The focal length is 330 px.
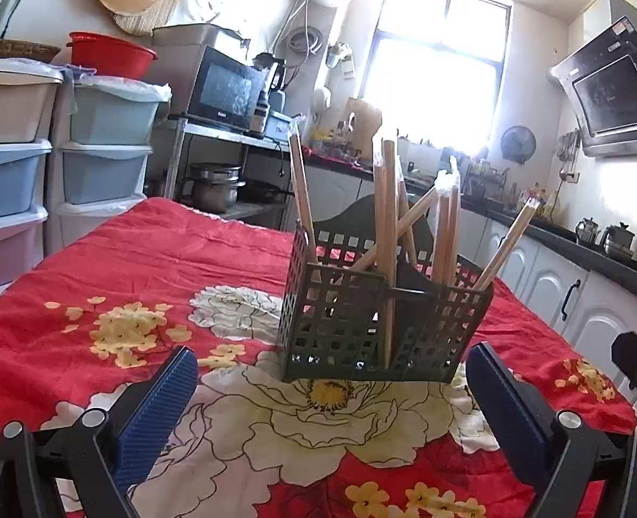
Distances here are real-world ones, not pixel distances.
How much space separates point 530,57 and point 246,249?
281.4 centimetres

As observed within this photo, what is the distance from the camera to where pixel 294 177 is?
0.874ft

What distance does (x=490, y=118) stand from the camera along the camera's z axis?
2182mm

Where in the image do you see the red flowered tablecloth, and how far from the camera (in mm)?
[60,349], 196 mm

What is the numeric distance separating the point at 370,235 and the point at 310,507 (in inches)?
9.12

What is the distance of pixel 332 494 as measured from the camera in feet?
0.514

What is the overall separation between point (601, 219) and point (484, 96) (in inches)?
55.89

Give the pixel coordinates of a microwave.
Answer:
(226, 91)

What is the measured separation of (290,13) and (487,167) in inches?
68.71

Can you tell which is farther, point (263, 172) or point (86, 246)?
point (263, 172)

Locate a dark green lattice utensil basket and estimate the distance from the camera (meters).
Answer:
(376,327), 0.257 meters

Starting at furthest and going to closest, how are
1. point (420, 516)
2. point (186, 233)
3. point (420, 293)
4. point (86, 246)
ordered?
point (186, 233) > point (86, 246) > point (420, 293) > point (420, 516)

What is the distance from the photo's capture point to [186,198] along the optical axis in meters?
1.339

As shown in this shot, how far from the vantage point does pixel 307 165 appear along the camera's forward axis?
2004 mm

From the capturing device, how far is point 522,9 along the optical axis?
181.6cm

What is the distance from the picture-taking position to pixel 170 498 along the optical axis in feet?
0.410

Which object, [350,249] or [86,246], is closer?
[350,249]

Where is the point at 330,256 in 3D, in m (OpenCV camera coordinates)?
(0.011, -0.002, 0.302)

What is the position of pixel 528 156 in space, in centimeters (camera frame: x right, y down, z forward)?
(158.4, -77.8, 204.9)

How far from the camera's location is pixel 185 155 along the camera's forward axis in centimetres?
149.3
